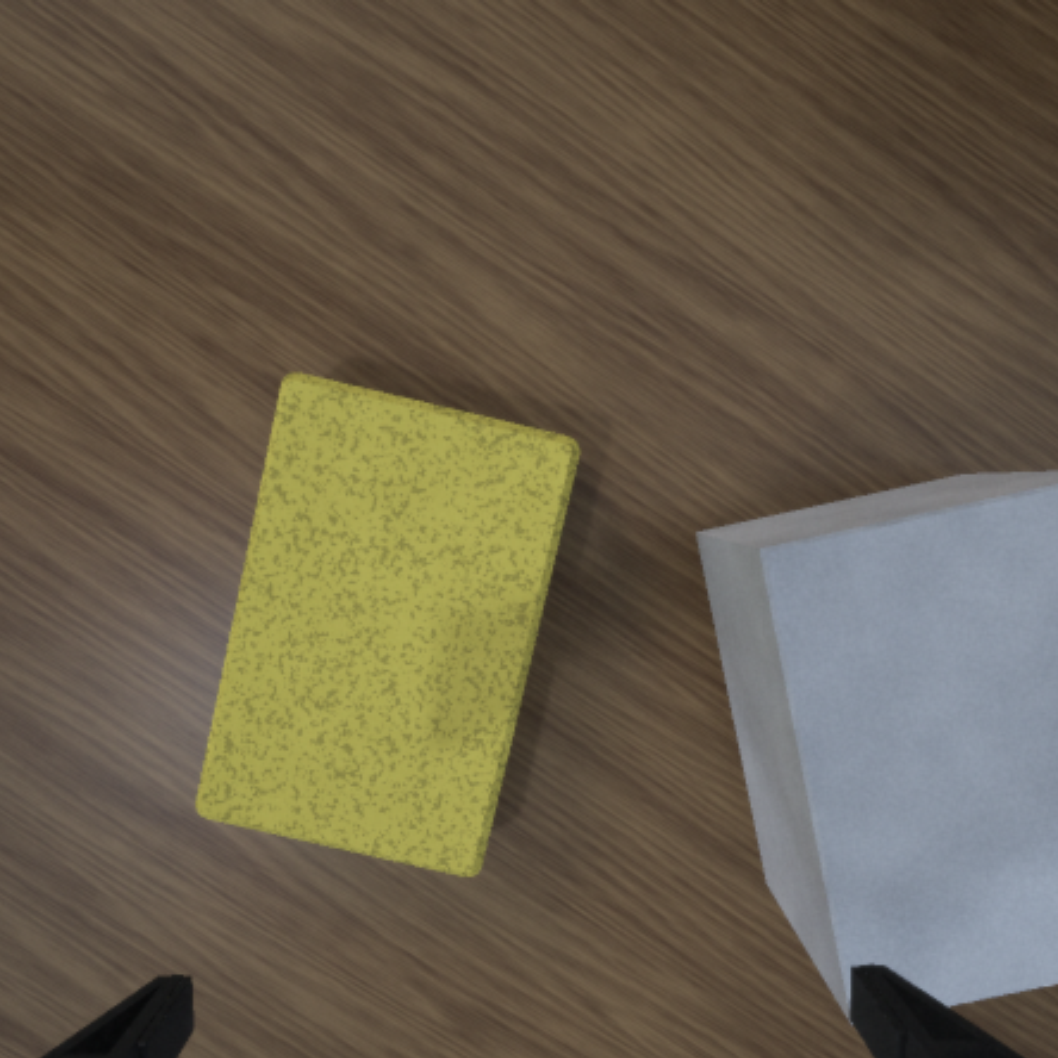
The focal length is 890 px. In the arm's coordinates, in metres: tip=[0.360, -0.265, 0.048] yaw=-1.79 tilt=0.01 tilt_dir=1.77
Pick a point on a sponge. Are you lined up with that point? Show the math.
Sponge: at (384, 625)
Spot straight below the gripper: (526, 769)
Error right in the image ≈ -0.032 m
Error up in the image ≈ 0.043 m
Image right, in the arm's axes = (cos(yaw), sin(yaw)) = (cos(-1.79), sin(-1.79)) = (-0.217, -0.976)
Image up, in the arm's axes = (-sin(yaw), cos(yaw)) = (0.976, -0.217)
Move = error right × image right + error up × image up = -0.032 × (-0.217, -0.976) + 0.043 × (0.976, -0.217) = (0.049, 0.022) m
New position = tip + move = (0.360, -0.265) + (0.049, 0.022) = (0.409, -0.243) m
Distance to move = √(0.049² + 0.022²) = 0.054 m
Lined up (within 0.02 m)? 0.054 ≥ 0.02, so no
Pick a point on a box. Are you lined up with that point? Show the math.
Box: at (959, 732)
Spot straight below the gripper: (526, 769)
Error right in the image ≈ 0.082 m
Error up in the image ≈ 0.027 m
Image right, in the arm's axes = (cos(yaw), sin(yaw)) = (cos(-1.79), sin(-1.79)) = (-0.217, -0.976)
Image up, in the arm's axes = (-sin(yaw), cos(yaw)) = (0.976, -0.217)
Move = error right × image right + error up × image up = 0.082 × (-0.217, -0.976) + 0.027 × (0.976, -0.217) = (0.009, -0.086) m
New position = tip + move = (0.360, -0.265) + (0.009, -0.086) = (0.369, -0.351) m
Distance to move = √(0.009² + (-0.086)²) = 0.086 m
Lined up (within 0.02 m)? 0.086 ≥ 0.02, so no
